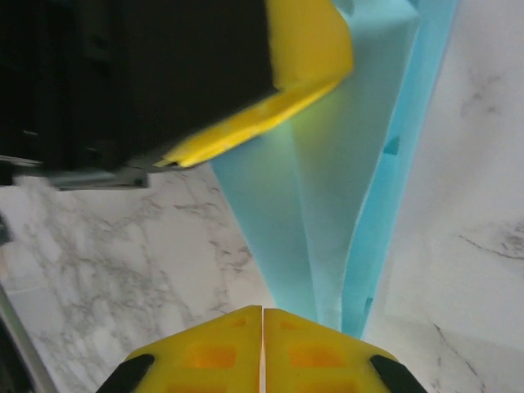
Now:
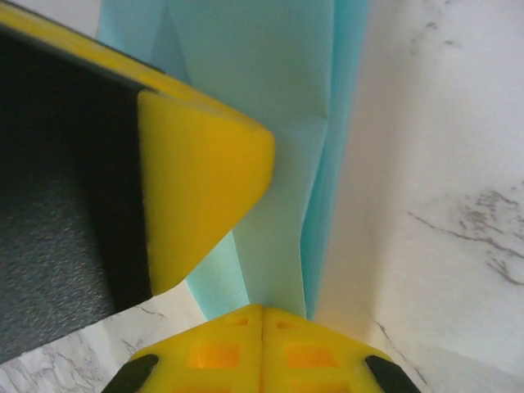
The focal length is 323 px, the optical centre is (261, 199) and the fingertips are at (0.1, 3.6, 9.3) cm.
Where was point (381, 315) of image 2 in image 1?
[436, 317]
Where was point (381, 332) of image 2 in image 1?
[436, 332]
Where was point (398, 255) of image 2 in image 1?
[450, 269]
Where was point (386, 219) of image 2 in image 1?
[441, 241]
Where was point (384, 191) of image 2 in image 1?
[439, 218]
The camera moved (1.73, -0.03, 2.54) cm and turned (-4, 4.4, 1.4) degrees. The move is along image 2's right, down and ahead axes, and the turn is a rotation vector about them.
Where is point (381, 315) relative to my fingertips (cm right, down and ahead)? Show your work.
Same point in image 1: (436, 317)
Lens distortion: small
Corrected for the turn = (436, 317) rotated by (4, -4.4, -1.4) degrees = (404, 284)
Parallax in y = 284 - 315 = -31 px
Pixels from centre = 284 - 199 = 85 px
Depth = (focal length · move down - pixels from centre · move ahead) / parallax = (323 · (-0.03) - 85 · 2.54) / (-31) = (-9.69 - 215.9) / (-31) = -225.59 / (-31) = 7.3 cm
Right of the camera = (x - centre x) · depth / focal length = (381 - 261) · 7.3 / 323 = 2.7 cm
Down from the camera = (y - centre y) · depth / focal length = (315 - 199) · 7.3 / 323 = 2.6 cm
Offset = (right, down, depth) - fingertips = (2.7, 2.6, 7.3) - (0.1, 3.6, 9.3) = (2.6, -1.0, -2.0) cm
Between the fingers? maybe
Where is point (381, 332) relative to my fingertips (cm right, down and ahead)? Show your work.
Same point in image 1: (436, 332)
Lens distortion: small
Corrected for the turn = (436, 332) rotated by (4, -4.4, -1.4) degrees = (404, 298)
Parallax in y = 298 - 332 = -34 px
Pixels from centre = 298 - 199 = 99 px
Depth = (focal length · move down - pixels from centre · move ahead) / parallax = (323 · (-0.03) - 99 · 2.54) / (-34) = (-9.69 - 251.46) / (-34) = -261.15 / (-34) = 7.7 cm
Right of the camera = (x - centre x) · depth / focal length = (381 - 261) · 7.7 / 323 = 2.9 cm
Down from the camera = (y - centre y) · depth / focal length = (332 - 199) · 7.7 / 323 = 3.2 cm
Offset = (right, down, depth) - fingertips = (2.9, 3.2, 7.7) - (0.1, 3.6, 9.3) = (2.8, -0.4, -1.6) cm
Between the fingers? maybe
